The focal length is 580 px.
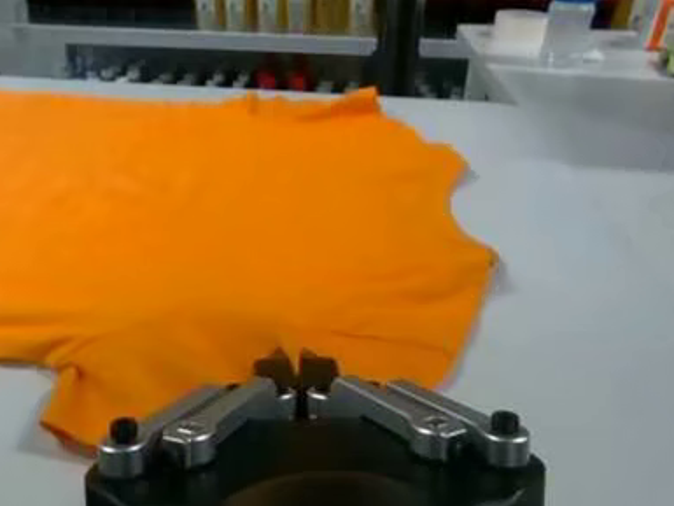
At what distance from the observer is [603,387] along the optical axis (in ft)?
0.99

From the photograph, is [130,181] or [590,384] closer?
[590,384]

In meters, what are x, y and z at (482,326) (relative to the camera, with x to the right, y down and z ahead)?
(0.080, 0.041, 0.335)

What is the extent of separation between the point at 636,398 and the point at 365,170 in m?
0.28

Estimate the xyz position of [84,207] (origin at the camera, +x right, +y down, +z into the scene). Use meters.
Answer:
(-0.188, -0.034, 0.415)

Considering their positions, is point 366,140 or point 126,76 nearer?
point 366,140

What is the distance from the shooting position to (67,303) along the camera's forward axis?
12.49 inches

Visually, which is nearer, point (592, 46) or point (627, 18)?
point (592, 46)

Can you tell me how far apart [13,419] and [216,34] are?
121.6 cm

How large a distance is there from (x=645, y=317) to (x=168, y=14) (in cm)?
129.1

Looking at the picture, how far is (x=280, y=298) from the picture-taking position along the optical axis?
13.15 inches

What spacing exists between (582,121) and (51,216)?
0.56 metres

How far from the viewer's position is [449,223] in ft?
1.40

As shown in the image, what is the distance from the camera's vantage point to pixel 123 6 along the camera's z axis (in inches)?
51.99

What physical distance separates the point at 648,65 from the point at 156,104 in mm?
748

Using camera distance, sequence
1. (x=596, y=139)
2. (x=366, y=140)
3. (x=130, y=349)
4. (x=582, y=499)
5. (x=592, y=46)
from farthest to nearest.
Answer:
(x=592, y=46) → (x=596, y=139) → (x=366, y=140) → (x=130, y=349) → (x=582, y=499)

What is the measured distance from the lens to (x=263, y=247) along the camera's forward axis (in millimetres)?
382

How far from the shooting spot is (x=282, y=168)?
495 mm

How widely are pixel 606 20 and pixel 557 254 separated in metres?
1.17

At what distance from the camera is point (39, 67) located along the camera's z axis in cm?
147.5

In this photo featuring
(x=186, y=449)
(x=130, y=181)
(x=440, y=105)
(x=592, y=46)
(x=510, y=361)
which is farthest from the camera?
(x=592, y=46)

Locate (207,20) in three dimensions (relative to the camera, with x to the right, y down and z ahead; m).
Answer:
(-0.306, -0.546, 1.322)

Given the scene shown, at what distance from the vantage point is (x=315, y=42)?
1.32 m
